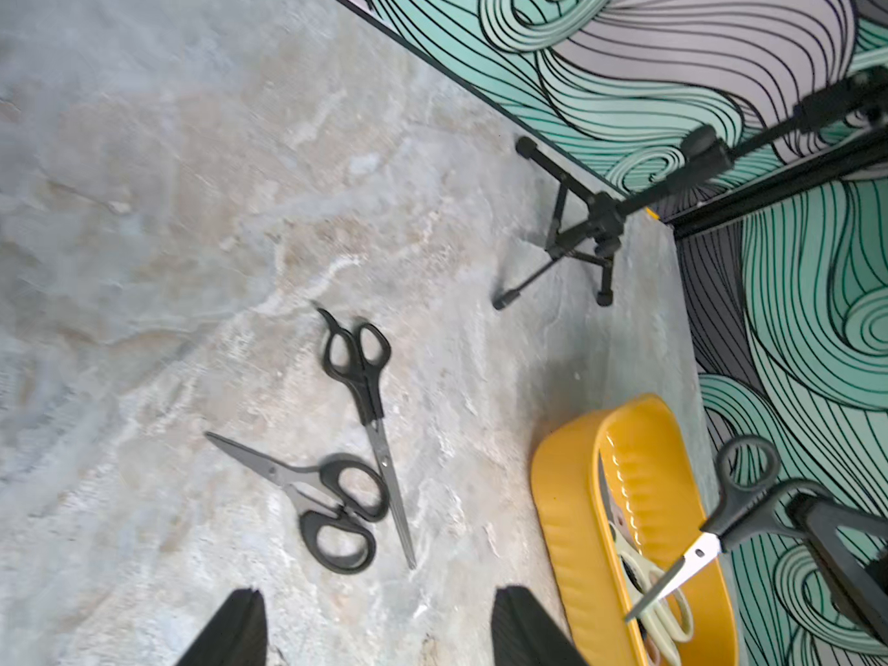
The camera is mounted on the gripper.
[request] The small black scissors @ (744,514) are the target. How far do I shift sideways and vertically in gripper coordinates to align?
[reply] Right: 23.1 cm / down: 11.7 cm
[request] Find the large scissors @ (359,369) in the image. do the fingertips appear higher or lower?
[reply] Lower
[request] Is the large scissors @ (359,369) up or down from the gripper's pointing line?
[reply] Down
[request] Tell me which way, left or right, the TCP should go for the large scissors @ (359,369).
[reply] Left
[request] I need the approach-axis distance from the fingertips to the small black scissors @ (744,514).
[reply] 14.3 cm
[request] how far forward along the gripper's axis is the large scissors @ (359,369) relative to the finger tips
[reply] 18.7 cm
